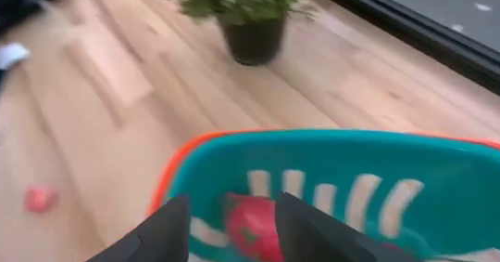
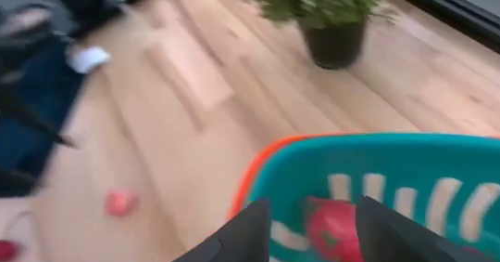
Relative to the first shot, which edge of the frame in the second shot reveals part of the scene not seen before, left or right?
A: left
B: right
A: left
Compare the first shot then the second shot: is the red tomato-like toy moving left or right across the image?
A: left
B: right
B: right
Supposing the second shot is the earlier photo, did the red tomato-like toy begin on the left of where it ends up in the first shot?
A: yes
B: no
B: no
